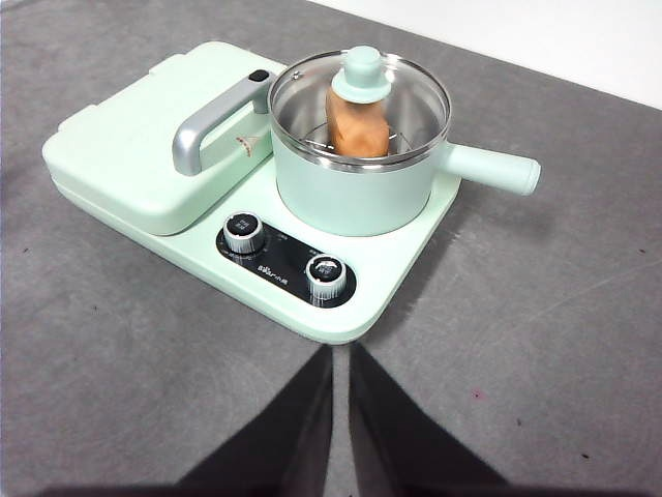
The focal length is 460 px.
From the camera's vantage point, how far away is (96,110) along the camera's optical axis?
18.68 inches

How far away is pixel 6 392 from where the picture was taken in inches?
14.87

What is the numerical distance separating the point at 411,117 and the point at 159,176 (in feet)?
0.78

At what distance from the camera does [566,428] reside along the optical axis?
0.38 metres

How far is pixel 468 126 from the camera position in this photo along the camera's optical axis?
0.62 m

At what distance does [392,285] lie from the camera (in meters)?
0.39

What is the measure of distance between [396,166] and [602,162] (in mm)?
361

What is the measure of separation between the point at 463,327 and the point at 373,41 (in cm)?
51.8

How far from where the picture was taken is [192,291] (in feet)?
1.46

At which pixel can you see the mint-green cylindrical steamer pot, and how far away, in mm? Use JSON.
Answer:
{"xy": [357, 191], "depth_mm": 376}

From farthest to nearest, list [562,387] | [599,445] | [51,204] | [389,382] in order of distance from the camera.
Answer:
[51,204]
[562,387]
[599,445]
[389,382]

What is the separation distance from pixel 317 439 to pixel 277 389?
0.31 m

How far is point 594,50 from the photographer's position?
655 millimetres

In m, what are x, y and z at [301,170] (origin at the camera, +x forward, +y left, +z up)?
(0.384, 0.031, 0.063)

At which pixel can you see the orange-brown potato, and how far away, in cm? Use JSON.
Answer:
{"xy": [357, 128], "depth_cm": 40.0}

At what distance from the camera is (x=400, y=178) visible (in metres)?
0.37

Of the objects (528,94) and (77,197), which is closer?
(77,197)

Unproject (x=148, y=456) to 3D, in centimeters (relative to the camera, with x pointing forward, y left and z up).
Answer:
(35.3, 14.4, -15.7)

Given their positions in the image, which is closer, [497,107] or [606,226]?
[606,226]
